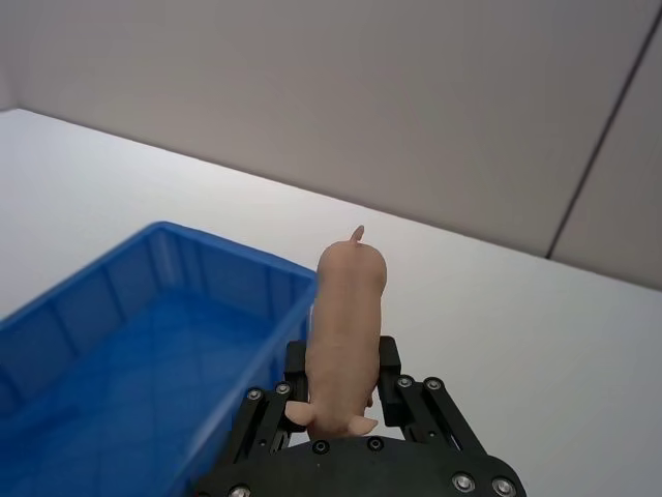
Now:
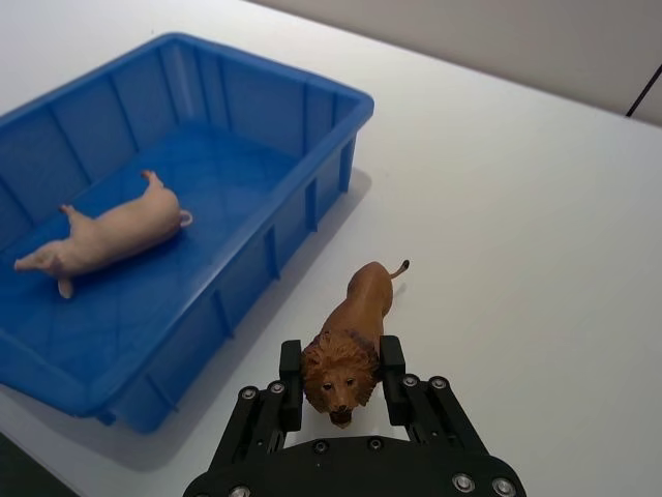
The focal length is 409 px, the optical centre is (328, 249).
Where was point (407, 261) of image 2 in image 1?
hidden
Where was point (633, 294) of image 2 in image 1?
[560, 436]
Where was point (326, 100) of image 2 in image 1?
[285, 280]
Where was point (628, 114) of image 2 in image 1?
[547, 256]
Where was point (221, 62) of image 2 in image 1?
[199, 246]
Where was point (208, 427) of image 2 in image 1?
out of view
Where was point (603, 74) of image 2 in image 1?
[521, 225]
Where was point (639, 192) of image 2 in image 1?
[560, 331]
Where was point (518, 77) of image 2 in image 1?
[455, 226]
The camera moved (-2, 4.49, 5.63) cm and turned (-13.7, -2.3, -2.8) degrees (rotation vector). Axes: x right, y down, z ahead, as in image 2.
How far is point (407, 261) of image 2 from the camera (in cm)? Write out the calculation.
In image 1: hidden, so can't triangulate
Estimated depth: about 27.0 cm
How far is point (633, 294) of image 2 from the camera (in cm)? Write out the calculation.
In image 1: (560, 436)
Lens distortion: small
Corrected for the turn = (560, 436) rotated by (13.7, 2.3, 2.8) degrees = (556, 341)
Disparity in x = 556 - 633 = -77 px
Pixels from centre = 556 - 328 = 228 px
Depth = (focal length * move right - pixels from centre * move ahead) / disparity = (409 * (-2) - 228 * 5.63) / (-77) = (-818 - 1283.64) / (-77) = -2101.64 / (-77) = 27.3 cm
